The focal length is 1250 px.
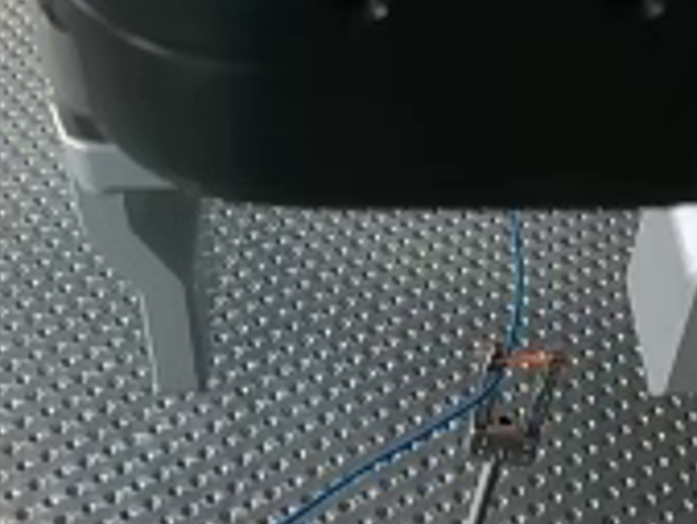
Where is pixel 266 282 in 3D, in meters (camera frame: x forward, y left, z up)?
(0.782, 0.052, -0.013)

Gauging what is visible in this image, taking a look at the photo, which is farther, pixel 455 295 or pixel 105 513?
pixel 455 295

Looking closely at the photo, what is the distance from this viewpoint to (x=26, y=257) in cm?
77.5

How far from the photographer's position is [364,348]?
0.75m

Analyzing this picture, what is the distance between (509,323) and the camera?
2.552 ft

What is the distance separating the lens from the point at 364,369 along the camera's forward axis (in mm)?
733

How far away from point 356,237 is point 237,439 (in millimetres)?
199

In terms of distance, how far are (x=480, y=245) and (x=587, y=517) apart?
230 mm

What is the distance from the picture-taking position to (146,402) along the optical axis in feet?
2.27

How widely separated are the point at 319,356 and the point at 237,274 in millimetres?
87

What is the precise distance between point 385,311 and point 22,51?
378 mm

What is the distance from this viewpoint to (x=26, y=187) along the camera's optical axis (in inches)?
32.60

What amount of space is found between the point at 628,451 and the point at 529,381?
0.21 m

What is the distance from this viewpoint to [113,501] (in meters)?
0.64

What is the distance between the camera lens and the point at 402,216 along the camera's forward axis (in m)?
0.85

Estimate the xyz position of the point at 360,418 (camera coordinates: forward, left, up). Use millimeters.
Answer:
(701, -7, -88)

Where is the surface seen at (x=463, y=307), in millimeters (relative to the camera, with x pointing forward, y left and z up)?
(785, -72, -29)

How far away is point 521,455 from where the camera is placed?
0.54 m

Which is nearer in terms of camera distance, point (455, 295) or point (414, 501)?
point (414, 501)

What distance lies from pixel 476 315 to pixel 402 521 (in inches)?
6.90
